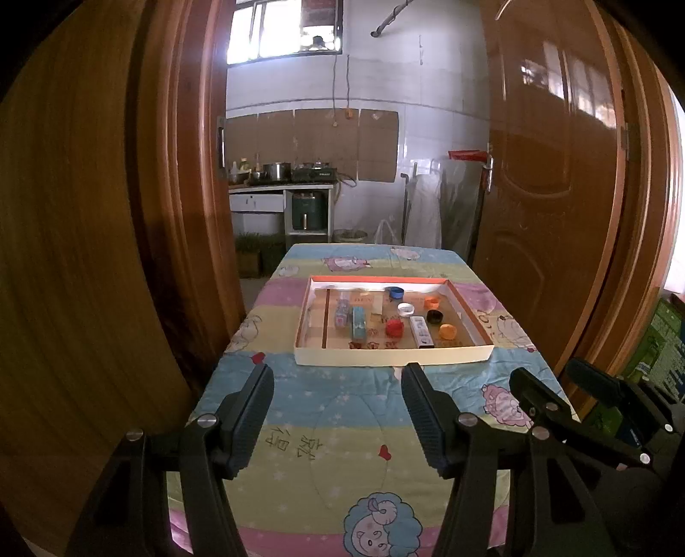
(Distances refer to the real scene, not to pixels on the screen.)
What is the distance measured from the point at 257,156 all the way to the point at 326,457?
2429mm

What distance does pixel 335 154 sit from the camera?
2.026m

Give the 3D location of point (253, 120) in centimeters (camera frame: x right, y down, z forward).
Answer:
(-77.8, -161.2, 188.1)

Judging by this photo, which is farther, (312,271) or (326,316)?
(312,271)

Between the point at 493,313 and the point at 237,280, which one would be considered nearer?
the point at 237,280

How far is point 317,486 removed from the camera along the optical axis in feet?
0.689

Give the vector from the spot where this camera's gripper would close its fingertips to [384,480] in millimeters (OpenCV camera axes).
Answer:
(45, 148, 85)

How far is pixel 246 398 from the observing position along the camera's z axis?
0.298ft

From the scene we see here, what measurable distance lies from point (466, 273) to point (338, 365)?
0.496m

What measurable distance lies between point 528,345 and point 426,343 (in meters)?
0.218

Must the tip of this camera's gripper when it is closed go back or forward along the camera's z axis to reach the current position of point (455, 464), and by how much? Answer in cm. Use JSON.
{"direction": "back", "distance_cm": 6.7}

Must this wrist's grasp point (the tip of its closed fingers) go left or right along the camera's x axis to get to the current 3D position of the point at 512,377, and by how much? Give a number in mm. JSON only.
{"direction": "right", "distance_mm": 107}

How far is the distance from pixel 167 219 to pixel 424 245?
1.579 metres

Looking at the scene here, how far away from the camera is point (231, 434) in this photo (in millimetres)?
72

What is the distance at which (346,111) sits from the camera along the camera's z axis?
1.834 metres

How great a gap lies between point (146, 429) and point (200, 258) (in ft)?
0.762

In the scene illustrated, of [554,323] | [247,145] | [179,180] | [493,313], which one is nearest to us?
[179,180]

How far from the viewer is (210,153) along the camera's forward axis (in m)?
0.290

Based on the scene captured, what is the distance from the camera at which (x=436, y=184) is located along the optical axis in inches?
56.65

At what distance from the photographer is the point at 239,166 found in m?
2.051

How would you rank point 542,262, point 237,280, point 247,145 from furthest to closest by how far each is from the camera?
point 247,145 → point 542,262 → point 237,280

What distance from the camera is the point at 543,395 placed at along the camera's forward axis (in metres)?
0.100

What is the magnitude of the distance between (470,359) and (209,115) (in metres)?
0.519

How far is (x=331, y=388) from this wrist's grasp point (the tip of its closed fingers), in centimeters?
21.2

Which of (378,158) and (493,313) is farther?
(378,158)

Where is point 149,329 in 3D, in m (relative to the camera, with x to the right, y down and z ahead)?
(-0.205, 0.033, 0.227)

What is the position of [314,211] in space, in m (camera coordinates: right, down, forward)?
(-0.186, -0.658, 1.882)
